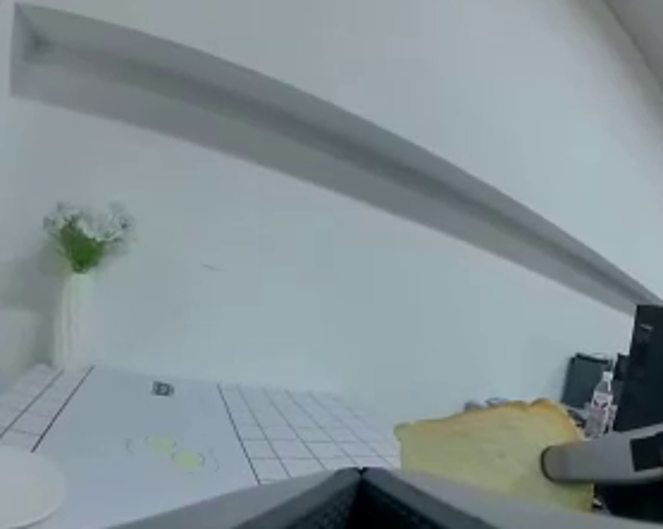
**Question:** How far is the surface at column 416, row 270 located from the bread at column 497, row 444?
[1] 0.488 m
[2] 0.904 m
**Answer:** 2

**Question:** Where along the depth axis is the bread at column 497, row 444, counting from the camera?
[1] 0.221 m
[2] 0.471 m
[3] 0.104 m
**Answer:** 1

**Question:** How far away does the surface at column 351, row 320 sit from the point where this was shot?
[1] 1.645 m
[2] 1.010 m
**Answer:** 2

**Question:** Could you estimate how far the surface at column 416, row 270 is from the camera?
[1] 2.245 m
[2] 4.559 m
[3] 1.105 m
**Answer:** 3

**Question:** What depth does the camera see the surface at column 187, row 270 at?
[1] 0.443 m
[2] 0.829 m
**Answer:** 2

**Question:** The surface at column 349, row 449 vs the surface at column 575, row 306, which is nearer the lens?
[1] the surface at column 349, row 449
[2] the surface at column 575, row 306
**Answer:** 1

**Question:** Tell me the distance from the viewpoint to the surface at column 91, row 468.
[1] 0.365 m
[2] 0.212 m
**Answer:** 1

